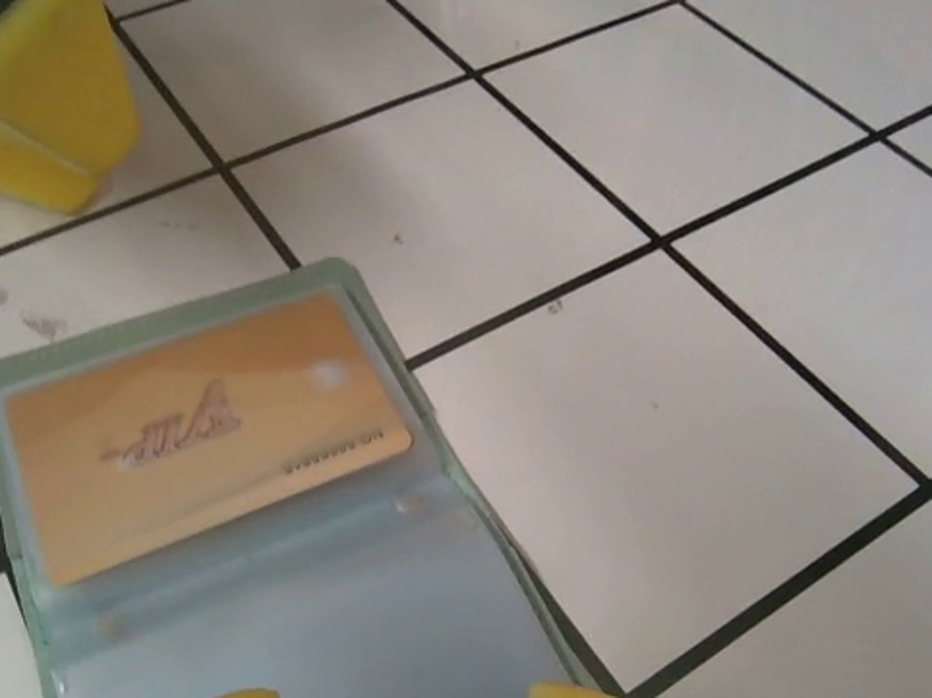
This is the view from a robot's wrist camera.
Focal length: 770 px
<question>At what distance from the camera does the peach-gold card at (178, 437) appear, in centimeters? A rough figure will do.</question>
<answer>18</answer>
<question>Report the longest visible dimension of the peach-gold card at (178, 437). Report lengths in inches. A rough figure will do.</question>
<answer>3</answer>
